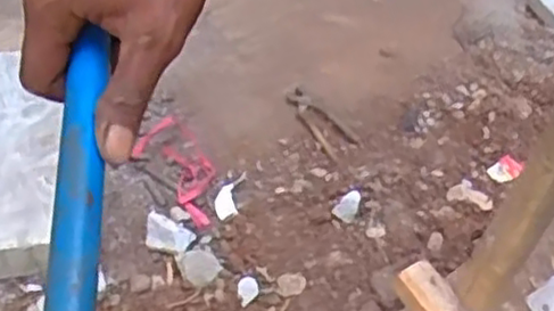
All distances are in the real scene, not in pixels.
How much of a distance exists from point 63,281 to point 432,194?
1022mm

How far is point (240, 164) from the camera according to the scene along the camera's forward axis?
1360mm

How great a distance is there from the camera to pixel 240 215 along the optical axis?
4.253 feet

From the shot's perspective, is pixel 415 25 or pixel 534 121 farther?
pixel 415 25

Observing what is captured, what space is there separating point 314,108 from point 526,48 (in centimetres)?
47.8

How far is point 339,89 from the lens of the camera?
4.975 ft

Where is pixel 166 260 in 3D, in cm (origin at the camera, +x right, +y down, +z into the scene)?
(-17.3, 16.4, 123.7)

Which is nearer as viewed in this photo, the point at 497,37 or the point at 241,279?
the point at 241,279

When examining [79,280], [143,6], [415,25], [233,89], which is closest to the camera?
[79,280]

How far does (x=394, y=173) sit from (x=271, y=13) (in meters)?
0.473

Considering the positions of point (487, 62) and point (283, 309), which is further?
point (487, 62)

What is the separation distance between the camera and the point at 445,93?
57.97 inches

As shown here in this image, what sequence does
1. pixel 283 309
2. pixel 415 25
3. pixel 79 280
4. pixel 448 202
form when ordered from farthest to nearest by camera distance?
pixel 415 25 > pixel 448 202 > pixel 283 309 > pixel 79 280

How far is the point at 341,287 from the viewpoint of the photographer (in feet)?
3.878

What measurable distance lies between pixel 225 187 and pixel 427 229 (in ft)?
1.118

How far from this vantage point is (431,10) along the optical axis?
1655 mm

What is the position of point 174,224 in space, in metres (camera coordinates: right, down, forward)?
(-0.162, 0.110, 1.249)

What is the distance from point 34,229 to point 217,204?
0.296 m

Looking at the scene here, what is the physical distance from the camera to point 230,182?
1.334 m

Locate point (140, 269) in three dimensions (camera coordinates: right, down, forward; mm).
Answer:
(-212, 177, 1228)

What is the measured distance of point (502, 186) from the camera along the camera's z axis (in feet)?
4.288

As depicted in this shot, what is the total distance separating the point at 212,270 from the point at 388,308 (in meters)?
0.275

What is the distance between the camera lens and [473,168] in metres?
1.334
